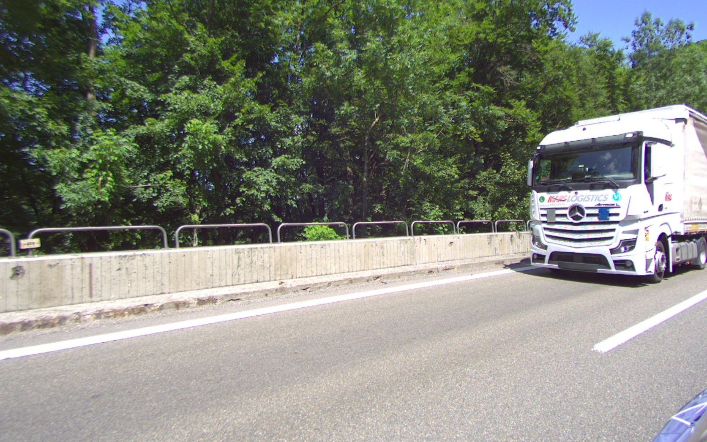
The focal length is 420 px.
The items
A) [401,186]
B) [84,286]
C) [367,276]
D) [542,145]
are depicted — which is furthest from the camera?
[401,186]

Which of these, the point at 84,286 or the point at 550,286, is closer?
the point at 84,286

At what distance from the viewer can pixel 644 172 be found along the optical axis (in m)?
8.76

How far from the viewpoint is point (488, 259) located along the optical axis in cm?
1190

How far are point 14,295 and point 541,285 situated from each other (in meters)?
8.97

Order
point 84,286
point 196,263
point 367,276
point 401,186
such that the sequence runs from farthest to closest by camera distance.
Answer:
point 401,186 > point 367,276 > point 196,263 > point 84,286

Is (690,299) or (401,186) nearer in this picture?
(690,299)

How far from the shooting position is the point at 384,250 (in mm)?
10300

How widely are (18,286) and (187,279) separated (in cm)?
231

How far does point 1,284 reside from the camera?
561 cm

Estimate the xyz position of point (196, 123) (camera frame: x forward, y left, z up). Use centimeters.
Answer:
(1224, 463, 277)

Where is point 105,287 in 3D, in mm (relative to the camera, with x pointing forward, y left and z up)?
(6403, 3796, -983)

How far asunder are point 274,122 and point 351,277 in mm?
8067

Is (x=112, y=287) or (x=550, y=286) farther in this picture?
(x=550, y=286)

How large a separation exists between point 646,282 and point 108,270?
1039 centimetres

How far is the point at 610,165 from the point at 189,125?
11345 mm

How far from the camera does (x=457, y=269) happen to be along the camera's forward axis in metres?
10.7

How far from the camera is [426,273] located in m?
10.0

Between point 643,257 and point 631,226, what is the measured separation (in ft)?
2.14

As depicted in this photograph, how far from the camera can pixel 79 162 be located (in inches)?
491

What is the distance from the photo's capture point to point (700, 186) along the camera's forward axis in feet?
35.9

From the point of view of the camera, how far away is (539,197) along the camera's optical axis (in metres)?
10.3

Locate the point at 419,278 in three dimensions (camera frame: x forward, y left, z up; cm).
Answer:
(932, -145, -122)
